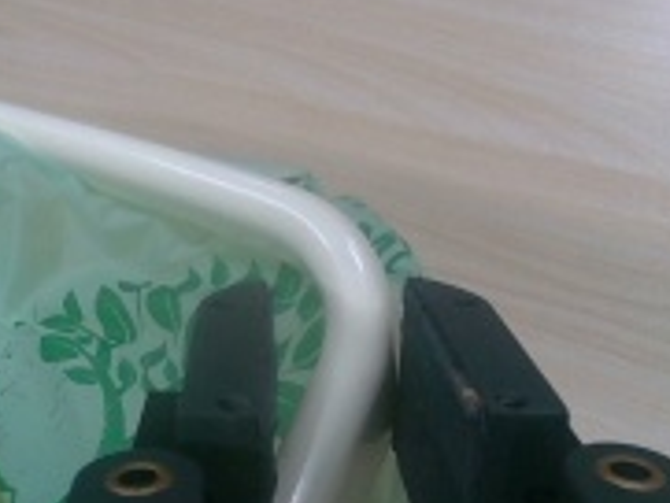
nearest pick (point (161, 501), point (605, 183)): point (161, 501)
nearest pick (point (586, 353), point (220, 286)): point (220, 286)
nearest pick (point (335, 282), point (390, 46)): point (335, 282)
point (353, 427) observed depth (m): 0.089
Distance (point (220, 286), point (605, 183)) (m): 0.200
